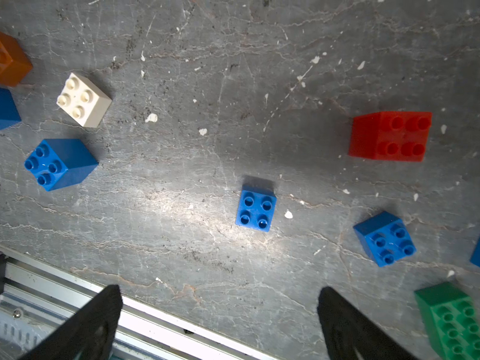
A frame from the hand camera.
Assuming the white square brick @ [83, 101] stays put, should the blue lego brick @ [61, 161] be carried down or up in the picture to reach it? Return JSON.
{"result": "up"}
Without touching the camera, which way should the white square brick @ [83, 101] be moved sideways so that it's centred horizontally in the frame? Return JSON.
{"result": "right"}
To avoid a collision with the blue lego brick @ [61, 161], should the gripper sidestep left or right? Return JSON.
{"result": "right"}
Will moving the gripper forward by 15 centimetres overshoot the blue lego brick @ [61, 161] at the fingertips? Return JSON.
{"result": true}
